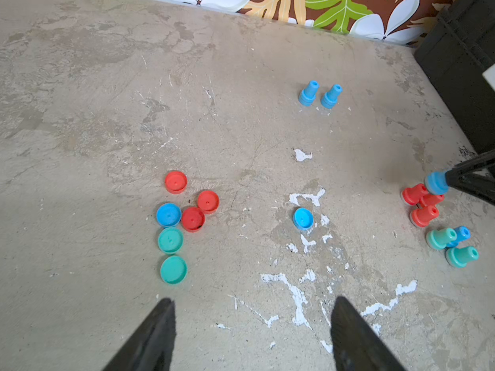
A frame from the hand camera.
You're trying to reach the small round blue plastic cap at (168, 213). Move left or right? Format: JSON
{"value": "left"}
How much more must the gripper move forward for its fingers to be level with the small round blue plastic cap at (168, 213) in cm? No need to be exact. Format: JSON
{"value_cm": 18}
